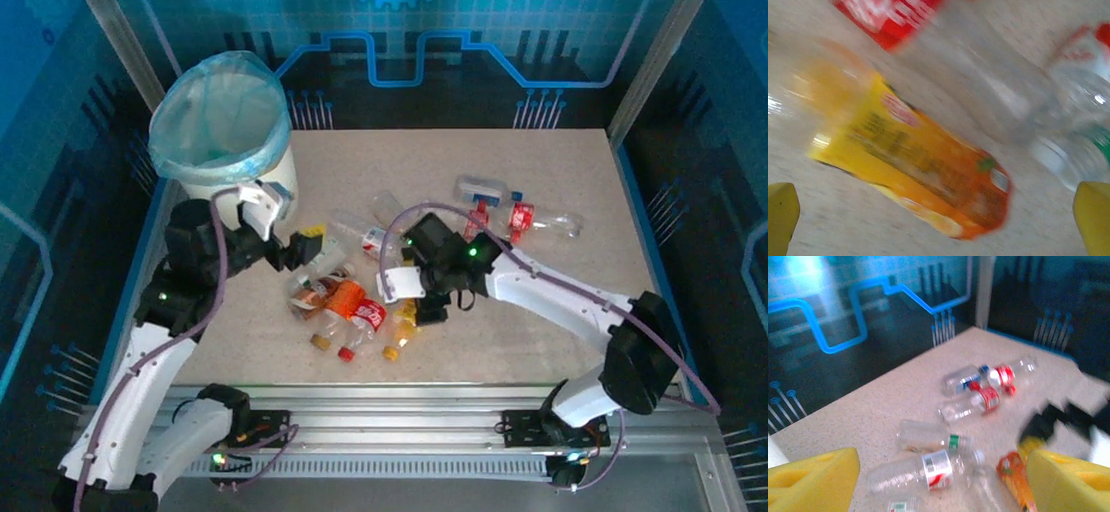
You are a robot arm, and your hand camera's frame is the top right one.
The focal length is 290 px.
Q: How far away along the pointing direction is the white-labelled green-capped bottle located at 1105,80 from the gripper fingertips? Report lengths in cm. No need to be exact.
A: The white-labelled green-capped bottle located at 1105,80: 12 cm.
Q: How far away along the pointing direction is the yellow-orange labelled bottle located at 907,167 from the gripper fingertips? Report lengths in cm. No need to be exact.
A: The yellow-orange labelled bottle located at 907,167: 6 cm.
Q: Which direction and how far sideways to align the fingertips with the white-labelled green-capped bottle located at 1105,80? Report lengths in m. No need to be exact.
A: 0.12 m right, approximately.
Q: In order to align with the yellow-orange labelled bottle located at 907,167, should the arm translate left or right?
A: Left.
